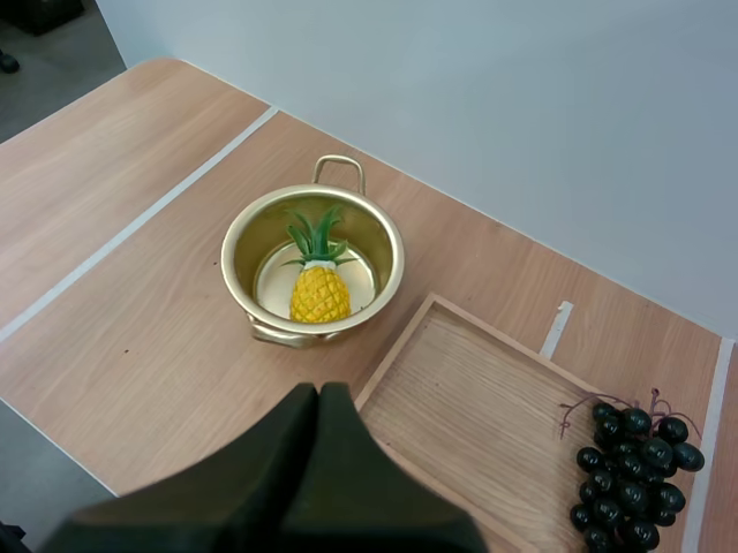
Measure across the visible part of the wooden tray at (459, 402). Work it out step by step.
Physical size ≈ 19.9 cm
Opposite edges: (378, 367), (577, 490)
Size in the image = √((577 − 378)² + (490 − 367)²) = 234 px
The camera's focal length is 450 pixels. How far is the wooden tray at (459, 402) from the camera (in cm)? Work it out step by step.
Depth = focal length × physical size / size in the image = 450 × 19.9 / 234 = 38.3 cm
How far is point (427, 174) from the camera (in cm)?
54.8
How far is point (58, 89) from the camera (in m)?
1.590
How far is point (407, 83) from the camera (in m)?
0.465
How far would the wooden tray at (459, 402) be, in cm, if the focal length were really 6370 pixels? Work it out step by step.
Depth = focal length × physical size / size in the image = 6370 × 19.9 / 234 = 541.7 cm
